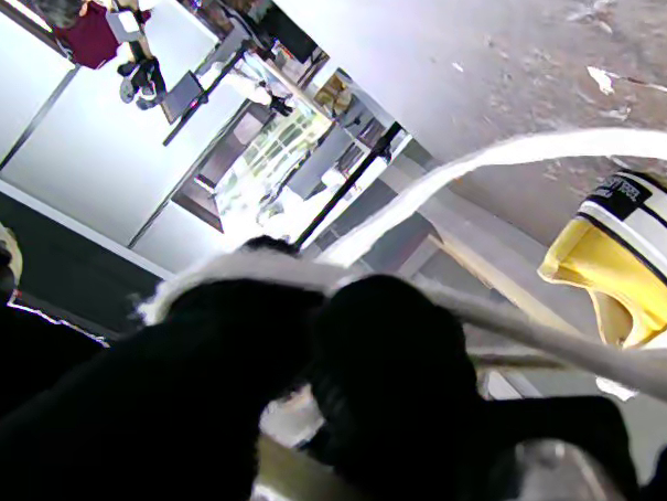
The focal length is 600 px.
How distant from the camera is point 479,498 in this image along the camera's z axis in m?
0.058

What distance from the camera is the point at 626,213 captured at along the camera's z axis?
0.868 feet

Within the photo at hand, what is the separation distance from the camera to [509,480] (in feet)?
0.190

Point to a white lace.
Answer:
[522, 323]

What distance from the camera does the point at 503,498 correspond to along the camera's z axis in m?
0.056

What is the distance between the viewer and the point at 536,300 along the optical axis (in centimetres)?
74.2

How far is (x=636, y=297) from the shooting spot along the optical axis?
27.3cm

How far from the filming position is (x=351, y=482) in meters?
0.073
